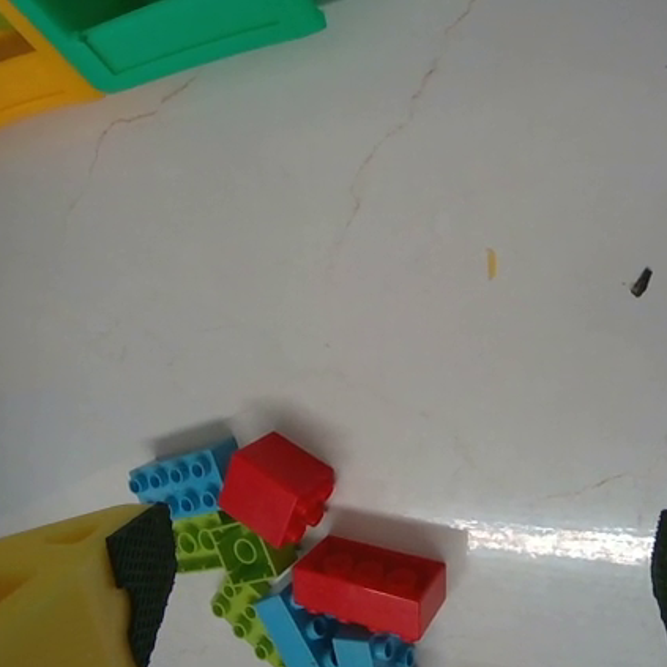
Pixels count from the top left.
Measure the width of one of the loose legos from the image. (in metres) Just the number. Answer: 0.036
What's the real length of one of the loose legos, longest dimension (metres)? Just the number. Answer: 0.068
